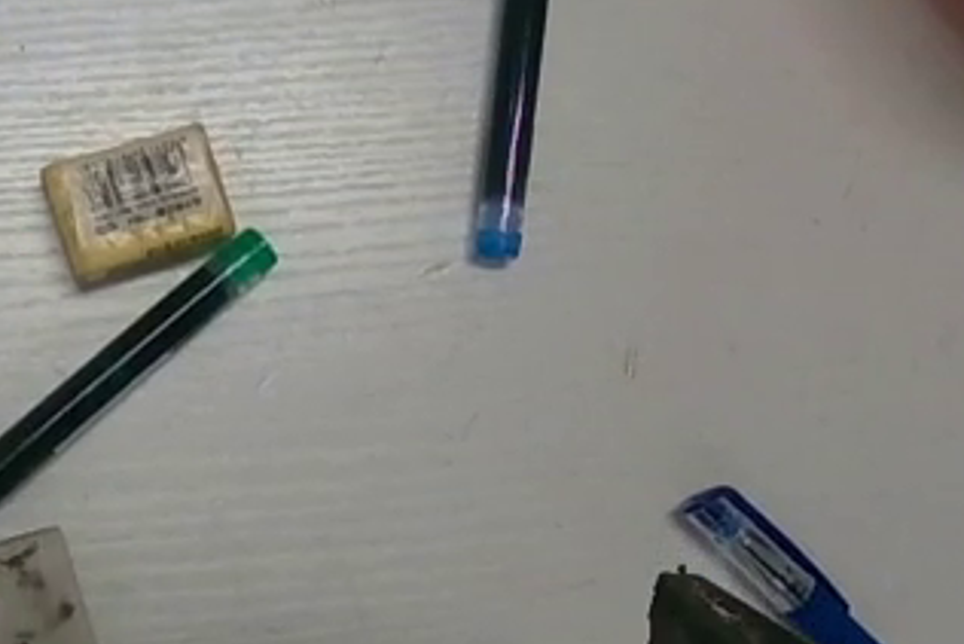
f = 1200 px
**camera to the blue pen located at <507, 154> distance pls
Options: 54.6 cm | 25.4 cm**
25.4 cm

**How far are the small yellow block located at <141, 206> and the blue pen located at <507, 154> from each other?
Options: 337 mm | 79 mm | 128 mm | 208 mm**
79 mm

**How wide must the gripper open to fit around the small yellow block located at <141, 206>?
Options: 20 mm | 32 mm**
32 mm

